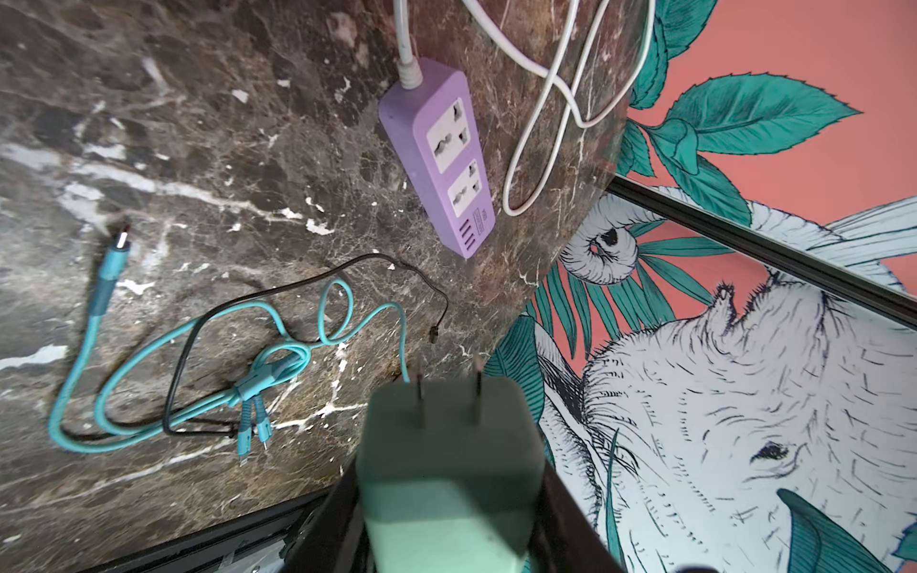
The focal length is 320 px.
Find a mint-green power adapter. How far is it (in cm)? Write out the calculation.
Pixel: (450, 454)
Edge pixels: (357, 475), (542, 475)
Size in pixels = 542 - 357 = 185 px
Actual size ≈ 3.9 cm
Depth = focal length * actual size / size in pixels = 320 * 3.9 / 185 = 6.7 cm
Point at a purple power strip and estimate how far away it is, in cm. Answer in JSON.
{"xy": [412, 110], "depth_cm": 18.3}
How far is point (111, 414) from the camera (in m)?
0.166
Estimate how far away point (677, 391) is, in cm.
63.7
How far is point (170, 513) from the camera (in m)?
0.230
